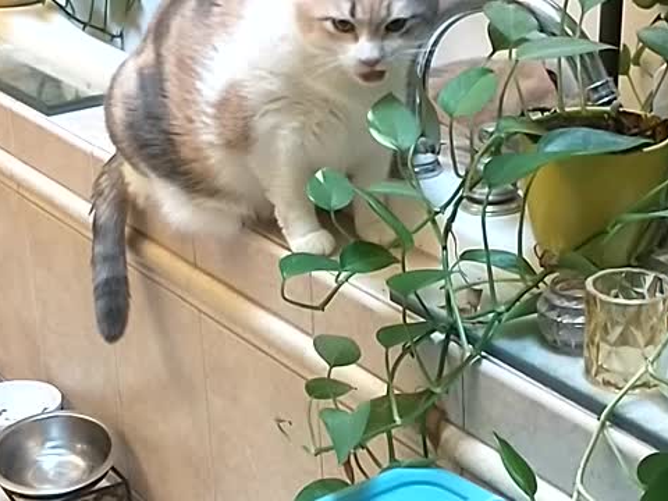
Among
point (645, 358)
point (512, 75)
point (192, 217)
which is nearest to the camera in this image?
point (645, 358)

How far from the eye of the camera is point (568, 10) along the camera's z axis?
4.28 feet

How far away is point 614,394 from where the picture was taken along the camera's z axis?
101 cm

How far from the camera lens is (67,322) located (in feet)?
5.89

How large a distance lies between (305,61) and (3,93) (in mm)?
748

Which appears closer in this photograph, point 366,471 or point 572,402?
point 572,402

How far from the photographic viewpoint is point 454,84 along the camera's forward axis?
1.05 metres

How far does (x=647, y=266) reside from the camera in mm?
1125

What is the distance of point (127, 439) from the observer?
5.63 feet

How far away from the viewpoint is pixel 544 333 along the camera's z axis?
109 cm

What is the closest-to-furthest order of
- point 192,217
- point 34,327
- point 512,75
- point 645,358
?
point 645,358 < point 512,75 < point 192,217 < point 34,327

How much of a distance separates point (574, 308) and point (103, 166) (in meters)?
0.70

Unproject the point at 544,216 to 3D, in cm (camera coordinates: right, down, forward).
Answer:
(17, -3, 111)

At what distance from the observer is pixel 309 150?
49.5 inches

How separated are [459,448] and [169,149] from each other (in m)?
0.46

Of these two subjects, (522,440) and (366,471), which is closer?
(522,440)

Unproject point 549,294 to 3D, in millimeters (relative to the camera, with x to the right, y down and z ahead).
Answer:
(168, 34, 1091)

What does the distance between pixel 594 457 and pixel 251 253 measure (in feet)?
1.56

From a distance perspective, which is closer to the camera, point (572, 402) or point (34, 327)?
point (572, 402)

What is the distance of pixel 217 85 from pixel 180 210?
0.61 ft

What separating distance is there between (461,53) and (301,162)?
0.30 m

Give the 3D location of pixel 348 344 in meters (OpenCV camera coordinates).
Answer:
(0.01, 0.07, 1.11)

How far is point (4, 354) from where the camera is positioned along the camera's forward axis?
202 centimetres
